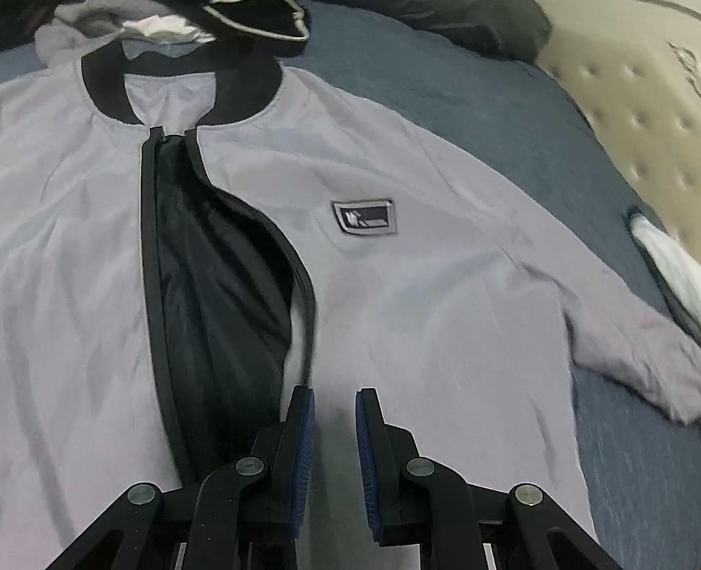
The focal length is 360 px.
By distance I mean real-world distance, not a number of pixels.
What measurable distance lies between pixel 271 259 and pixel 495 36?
875 mm

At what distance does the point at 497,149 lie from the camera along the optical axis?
0.428 metres

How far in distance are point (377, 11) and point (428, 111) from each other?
1.326 feet

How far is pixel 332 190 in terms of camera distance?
237 millimetres

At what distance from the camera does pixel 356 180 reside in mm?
246

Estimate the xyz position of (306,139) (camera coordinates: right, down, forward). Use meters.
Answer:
(-0.033, -0.111, 0.255)

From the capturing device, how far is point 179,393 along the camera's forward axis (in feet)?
0.444

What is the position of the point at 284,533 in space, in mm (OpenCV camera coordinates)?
(-13, 51, 60)

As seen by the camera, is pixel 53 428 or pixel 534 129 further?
pixel 534 129

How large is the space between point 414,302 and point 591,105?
961mm

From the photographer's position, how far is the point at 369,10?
0.586 metres

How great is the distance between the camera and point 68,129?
174mm

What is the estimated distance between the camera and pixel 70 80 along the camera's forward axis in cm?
18.4

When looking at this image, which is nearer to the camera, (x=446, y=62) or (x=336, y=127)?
(x=336, y=127)

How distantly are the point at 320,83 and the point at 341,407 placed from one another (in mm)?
289

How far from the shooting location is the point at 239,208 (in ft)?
0.635

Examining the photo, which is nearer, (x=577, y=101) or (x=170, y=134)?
(x=170, y=134)

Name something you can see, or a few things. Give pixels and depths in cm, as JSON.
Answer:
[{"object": "blue bed", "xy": [390, 62], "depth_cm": 45.7}, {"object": "light grey zip jacket", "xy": [41, 267], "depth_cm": 12.4}]
